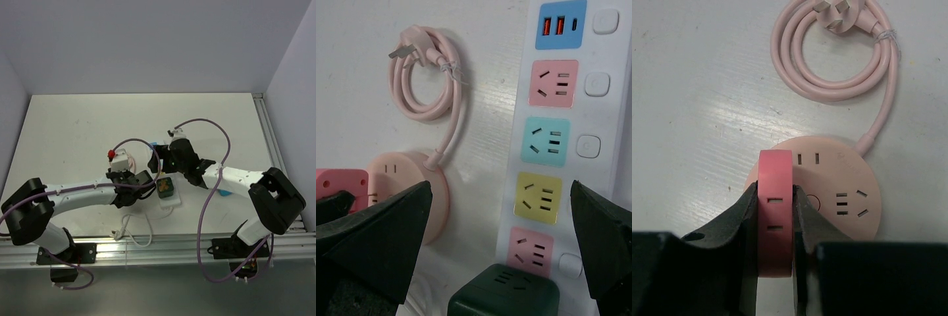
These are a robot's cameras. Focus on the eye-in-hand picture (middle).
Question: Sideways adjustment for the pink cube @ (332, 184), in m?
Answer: 0.14 m left

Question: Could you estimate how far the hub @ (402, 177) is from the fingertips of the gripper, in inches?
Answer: 5 in

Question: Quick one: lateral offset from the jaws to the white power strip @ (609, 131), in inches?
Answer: 3 in right

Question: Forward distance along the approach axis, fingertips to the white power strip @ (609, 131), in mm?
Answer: 40 mm

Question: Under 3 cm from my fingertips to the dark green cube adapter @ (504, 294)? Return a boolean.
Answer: False

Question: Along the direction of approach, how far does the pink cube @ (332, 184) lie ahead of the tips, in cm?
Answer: 3 cm

